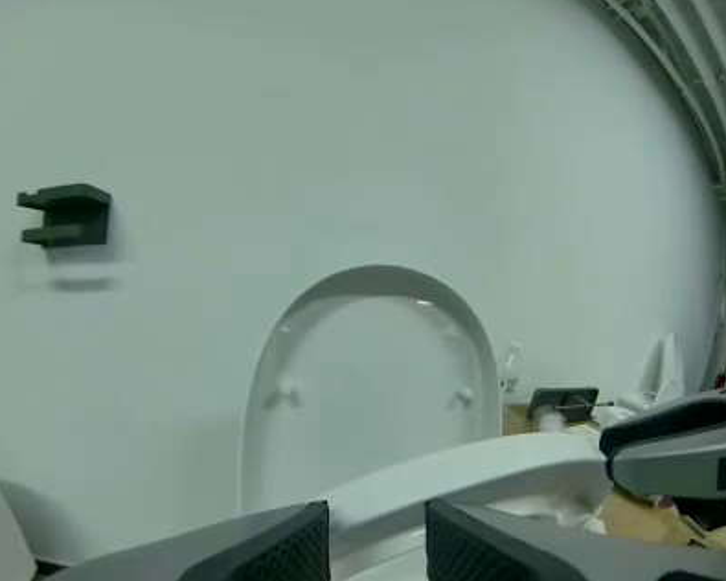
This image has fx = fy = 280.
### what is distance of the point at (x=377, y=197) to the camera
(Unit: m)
Its depth is about 0.587 meters.

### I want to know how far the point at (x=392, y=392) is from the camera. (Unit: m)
Roughly 0.358 meters from the viewpoint.

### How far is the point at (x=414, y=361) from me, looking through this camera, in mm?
Its depth is about 372 millimeters.

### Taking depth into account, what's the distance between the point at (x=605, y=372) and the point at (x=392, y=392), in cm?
It comes to 104.6 centimeters.

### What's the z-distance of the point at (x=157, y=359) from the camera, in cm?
About 47.8 centimeters from the camera.

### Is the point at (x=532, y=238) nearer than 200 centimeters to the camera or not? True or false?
True

